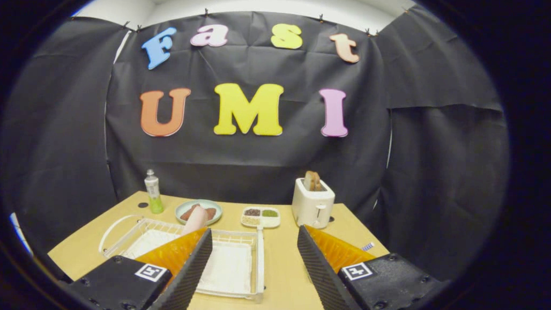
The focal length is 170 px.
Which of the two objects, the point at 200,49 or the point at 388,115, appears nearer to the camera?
the point at 200,49

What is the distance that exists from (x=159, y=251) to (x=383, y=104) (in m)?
1.222

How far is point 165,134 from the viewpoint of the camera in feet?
2.635

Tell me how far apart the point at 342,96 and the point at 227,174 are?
0.821 meters

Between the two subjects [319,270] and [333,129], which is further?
[333,129]

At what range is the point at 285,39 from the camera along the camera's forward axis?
82.2cm

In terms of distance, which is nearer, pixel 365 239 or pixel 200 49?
pixel 365 239

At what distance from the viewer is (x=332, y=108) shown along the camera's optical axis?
0.900 metres

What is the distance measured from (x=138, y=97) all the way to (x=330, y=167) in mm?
1231

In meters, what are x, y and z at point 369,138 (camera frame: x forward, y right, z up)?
(0.938, 0.572, 0.122)

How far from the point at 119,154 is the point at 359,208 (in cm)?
159.9

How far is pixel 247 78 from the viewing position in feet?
2.747

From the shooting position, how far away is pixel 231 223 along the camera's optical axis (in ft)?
2.000

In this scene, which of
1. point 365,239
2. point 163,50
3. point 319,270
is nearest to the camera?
point 319,270

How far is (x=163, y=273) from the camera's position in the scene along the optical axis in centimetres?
4.9

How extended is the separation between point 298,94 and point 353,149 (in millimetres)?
475

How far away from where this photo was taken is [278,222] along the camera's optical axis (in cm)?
62.5

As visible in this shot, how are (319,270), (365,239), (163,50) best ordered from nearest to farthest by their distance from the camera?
(319,270), (365,239), (163,50)

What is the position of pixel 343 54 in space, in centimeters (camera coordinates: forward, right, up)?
(85.6, 45.8, 73.1)

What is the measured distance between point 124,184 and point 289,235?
1.029 meters

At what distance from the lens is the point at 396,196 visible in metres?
0.793

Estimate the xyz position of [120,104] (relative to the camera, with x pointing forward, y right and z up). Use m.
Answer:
(0.666, -0.906, 0.372)

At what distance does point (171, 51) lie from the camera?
0.716 metres
